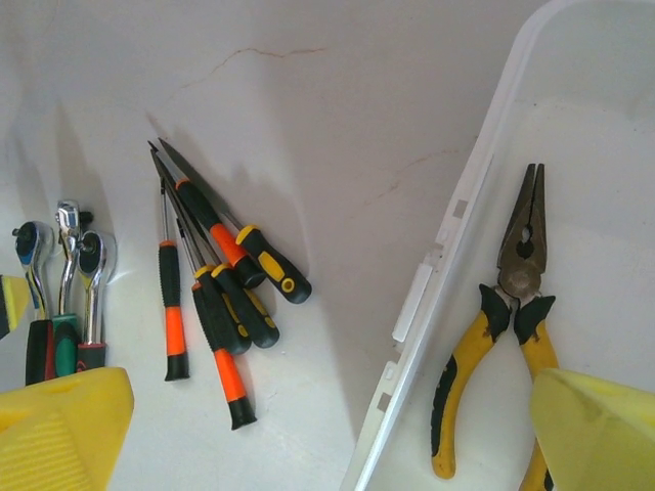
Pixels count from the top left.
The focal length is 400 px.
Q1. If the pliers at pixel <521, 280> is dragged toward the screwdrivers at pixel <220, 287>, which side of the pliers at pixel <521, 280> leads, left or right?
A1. Left.

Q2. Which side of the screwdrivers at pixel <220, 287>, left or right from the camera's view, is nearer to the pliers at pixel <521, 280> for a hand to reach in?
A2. Right.

